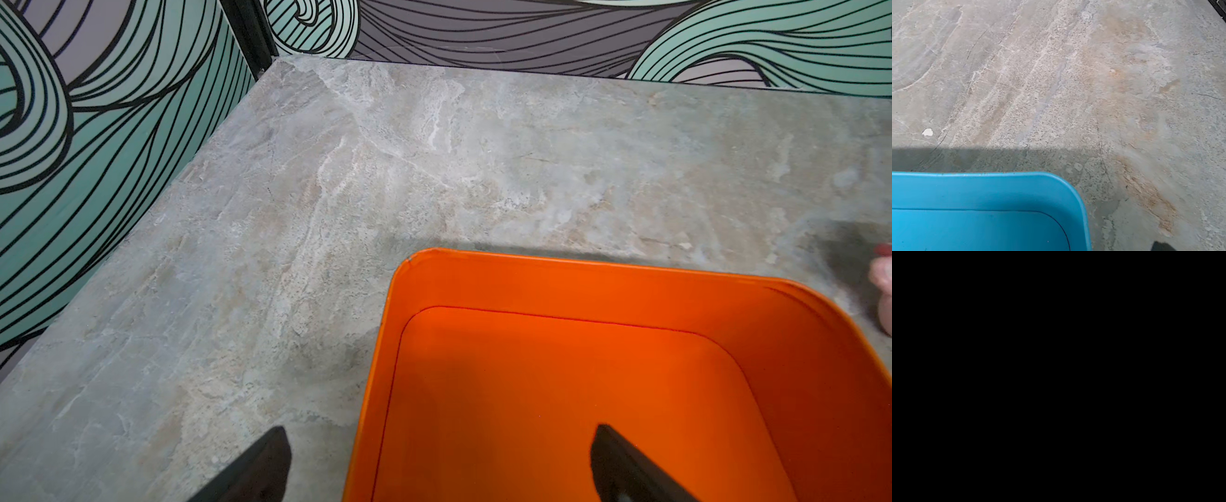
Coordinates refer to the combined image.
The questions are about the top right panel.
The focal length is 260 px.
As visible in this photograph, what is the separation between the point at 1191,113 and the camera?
0.785 feet

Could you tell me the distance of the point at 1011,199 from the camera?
15.3 cm

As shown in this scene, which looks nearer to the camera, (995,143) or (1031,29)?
(995,143)

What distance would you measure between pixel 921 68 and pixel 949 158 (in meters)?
0.104

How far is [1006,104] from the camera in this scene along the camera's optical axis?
22.4 cm

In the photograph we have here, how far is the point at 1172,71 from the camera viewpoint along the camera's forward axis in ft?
0.879

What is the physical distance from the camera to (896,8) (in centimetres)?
28.8

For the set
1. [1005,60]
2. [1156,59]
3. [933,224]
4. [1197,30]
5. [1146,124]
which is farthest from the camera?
[1197,30]

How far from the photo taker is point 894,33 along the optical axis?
262mm

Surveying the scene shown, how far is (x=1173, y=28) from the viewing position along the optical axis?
0.309 meters

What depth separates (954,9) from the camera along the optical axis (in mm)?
297

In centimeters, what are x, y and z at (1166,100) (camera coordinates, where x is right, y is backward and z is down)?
(9.2, -24.6, -2.2)

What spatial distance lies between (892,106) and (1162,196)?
0.733 ft

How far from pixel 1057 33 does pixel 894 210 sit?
22.2cm

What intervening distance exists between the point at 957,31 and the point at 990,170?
16.8 centimetres

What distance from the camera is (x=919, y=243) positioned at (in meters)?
0.151

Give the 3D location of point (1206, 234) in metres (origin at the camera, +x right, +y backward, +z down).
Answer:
(0.090, -0.183, 0.063)

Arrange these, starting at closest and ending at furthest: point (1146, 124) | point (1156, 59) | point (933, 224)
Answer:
point (933, 224) < point (1146, 124) < point (1156, 59)

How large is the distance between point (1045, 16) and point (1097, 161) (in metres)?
0.182

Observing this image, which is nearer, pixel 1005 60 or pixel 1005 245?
pixel 1005 245

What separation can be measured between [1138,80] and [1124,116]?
0.046 meters

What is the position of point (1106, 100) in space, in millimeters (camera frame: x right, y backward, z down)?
(40, -238, -21)

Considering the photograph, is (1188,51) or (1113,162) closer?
(1113,162)
